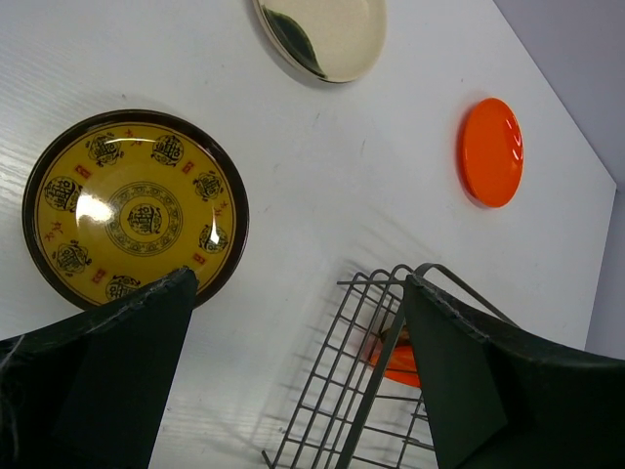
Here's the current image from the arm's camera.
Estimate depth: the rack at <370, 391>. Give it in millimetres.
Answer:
286 millimetres
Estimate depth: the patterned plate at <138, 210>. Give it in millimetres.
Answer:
276 millimetres
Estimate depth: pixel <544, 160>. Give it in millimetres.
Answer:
650 millimetres
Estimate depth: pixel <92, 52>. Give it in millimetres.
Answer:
258 millimetres
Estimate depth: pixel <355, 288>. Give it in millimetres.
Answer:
409 millimetres
